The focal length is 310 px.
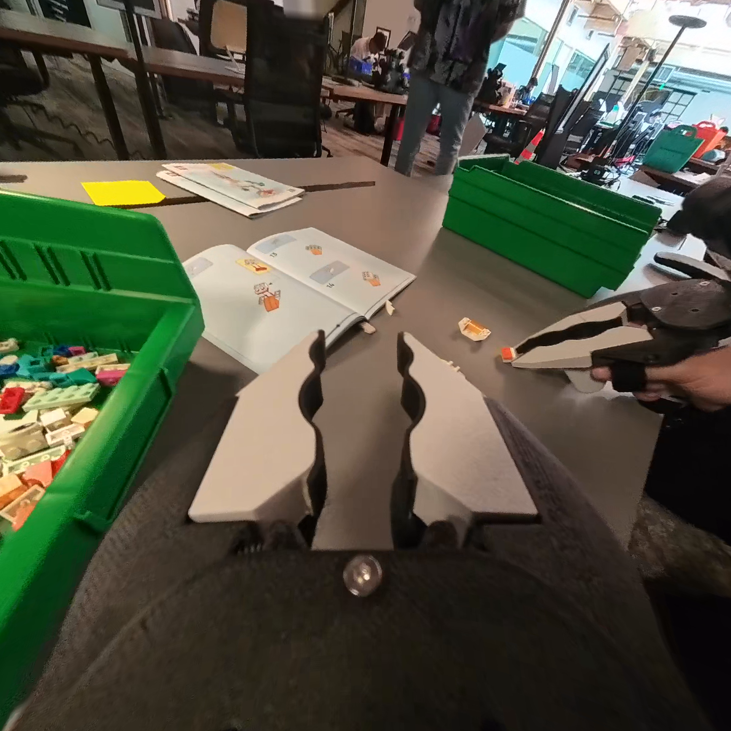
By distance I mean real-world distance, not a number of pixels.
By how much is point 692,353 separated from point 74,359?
43.6 cm

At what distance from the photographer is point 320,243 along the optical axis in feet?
1.325

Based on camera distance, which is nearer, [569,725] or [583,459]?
[569,725]

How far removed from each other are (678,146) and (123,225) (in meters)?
4.272

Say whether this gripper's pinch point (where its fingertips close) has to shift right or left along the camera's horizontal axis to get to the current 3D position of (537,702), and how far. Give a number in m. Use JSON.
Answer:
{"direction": "right", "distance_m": 0.021}

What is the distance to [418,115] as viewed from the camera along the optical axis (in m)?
2.306

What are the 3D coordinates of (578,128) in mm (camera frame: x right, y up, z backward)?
(3115, 3471, -4484)

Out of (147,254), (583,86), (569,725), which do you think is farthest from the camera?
(583,86)

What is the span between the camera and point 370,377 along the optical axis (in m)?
0.261

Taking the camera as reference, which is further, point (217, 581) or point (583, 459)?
point (583, 459)

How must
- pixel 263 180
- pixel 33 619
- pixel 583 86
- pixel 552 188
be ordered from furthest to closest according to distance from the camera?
pixel 583 86 → pixel 552 188 → pixel 263 180 → pixel 33 619

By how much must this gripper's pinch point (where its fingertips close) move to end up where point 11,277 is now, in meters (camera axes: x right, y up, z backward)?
(-0.217, 0.039, -0.036)

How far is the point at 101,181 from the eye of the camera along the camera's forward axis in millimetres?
419

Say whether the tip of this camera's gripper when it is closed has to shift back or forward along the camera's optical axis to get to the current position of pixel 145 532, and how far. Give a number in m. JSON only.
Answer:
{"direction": "back", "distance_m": 0.093}

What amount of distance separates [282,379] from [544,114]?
5296 mm

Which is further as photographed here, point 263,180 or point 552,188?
point 552,188

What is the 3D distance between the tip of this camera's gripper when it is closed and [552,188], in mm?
628

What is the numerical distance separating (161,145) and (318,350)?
2.565 metres

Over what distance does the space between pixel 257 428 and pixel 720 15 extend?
23.942 ft

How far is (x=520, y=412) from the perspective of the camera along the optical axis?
10.43 inches

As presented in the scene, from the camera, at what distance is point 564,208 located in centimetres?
40.9

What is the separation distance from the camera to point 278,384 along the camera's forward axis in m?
0.099

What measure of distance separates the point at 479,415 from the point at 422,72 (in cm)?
287.6

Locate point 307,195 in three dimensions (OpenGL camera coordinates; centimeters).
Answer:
(-10.0, 29.3, -52.9)

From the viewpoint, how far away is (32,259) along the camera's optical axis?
0.602 ft

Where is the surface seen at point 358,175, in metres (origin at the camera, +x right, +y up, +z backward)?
(-0.016, 0.414, -0.667)

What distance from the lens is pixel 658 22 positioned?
4.184m
